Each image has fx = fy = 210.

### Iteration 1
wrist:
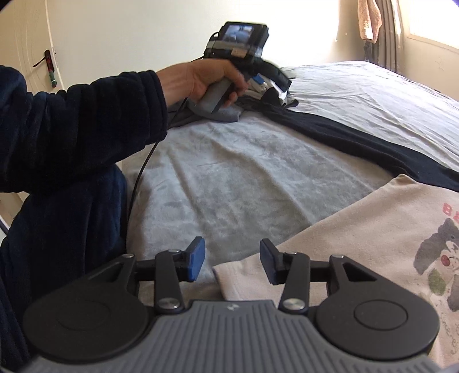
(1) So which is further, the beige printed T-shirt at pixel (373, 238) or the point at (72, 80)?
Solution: point at (72, 80)
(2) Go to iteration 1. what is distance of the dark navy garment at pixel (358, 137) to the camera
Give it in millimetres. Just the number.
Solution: 332
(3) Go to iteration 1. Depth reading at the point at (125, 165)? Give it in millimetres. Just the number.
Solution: 382

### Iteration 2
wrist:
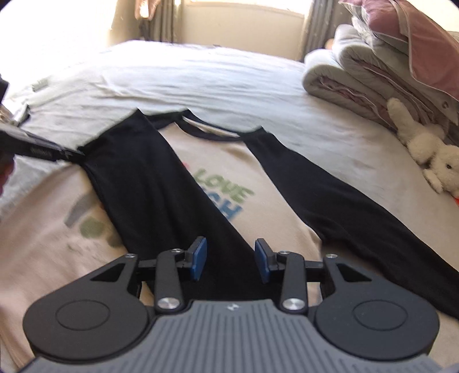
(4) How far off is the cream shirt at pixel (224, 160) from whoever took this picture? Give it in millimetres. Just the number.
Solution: 298

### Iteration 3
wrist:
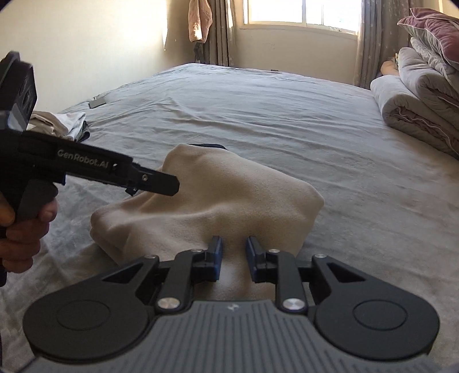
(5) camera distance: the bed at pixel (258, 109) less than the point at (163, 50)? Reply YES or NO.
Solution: YES
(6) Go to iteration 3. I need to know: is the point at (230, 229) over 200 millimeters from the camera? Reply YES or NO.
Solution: NO
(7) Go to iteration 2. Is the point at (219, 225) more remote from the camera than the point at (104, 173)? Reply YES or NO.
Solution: NO
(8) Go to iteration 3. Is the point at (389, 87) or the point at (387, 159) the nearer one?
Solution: point at (387, 159)
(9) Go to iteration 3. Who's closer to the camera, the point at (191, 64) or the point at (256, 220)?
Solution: point at (256, 220)
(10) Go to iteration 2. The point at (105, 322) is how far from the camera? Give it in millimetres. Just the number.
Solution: 43
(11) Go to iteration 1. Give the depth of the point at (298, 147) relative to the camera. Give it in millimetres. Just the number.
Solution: 349
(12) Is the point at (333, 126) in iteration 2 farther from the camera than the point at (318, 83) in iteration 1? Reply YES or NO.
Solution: NO
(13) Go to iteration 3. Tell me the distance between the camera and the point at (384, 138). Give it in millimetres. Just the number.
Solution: 427
